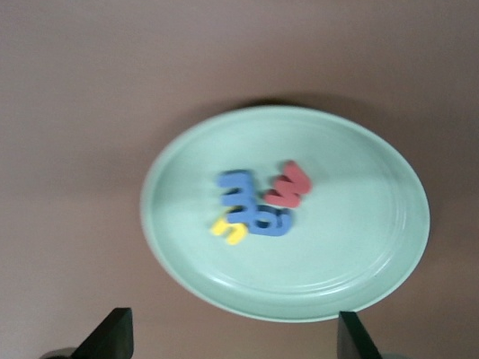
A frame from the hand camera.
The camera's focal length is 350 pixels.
Laterally, the green plate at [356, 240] lies away from the gripper tips by 8.7 cm right.
In the tool frame, the up-or-down offset from the tool line to the green plate is 1.9 cm up.
Looking through the camera, the green plate is about 27.1 cm away.
